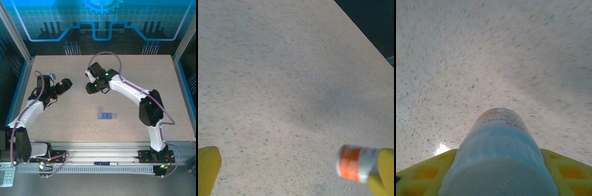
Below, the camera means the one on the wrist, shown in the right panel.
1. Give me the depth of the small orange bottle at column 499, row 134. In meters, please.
roughly 0.066 m
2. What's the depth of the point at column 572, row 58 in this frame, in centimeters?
roughly 20.3 cm
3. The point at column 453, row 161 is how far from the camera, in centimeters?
roughly 7.5 cm
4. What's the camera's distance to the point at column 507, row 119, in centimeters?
roughly 8.7 cm
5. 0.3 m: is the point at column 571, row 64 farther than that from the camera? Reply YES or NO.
NO
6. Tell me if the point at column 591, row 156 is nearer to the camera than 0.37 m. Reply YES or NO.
YES
